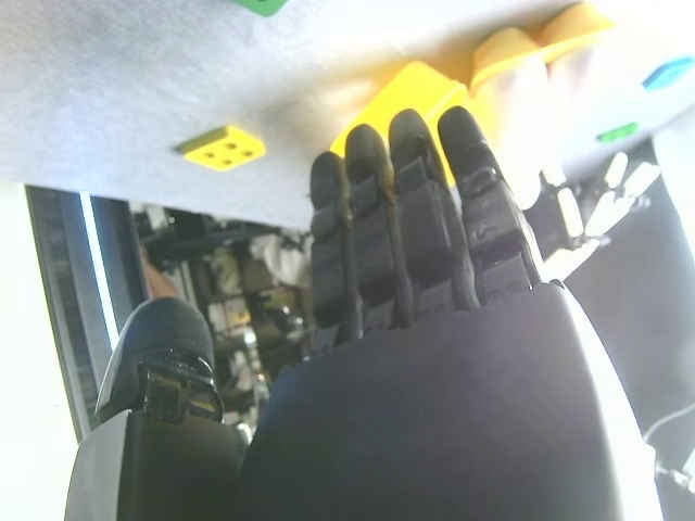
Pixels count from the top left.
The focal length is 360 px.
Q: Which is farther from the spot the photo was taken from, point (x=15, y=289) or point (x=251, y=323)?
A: point (x=251, y=323)
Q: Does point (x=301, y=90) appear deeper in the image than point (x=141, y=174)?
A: no
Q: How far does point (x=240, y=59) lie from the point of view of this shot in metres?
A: ~0.178 meters
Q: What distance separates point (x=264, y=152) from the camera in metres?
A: ~0.279 meters
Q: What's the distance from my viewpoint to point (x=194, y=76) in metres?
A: ~0.181 meters
